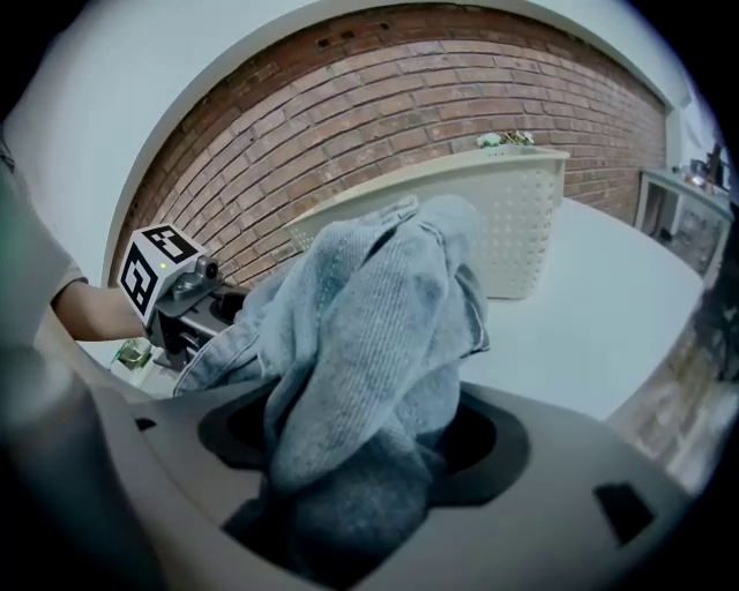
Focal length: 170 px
[INFO] the spot at (263, 172) camera range (millimeters): 444
[INFO] the spot at (218, 174) distance from lens (millimeters): 421
[INFO] depth to the spot at (322, 256) (millimeters): 71
[INFO] farther from lens, the spot at (255, 147) or the spot at (408, 186): spot at (255, 147)
[INFO] range the spot at (408, 186) to the spot at (263, 172) (millimeters): 566
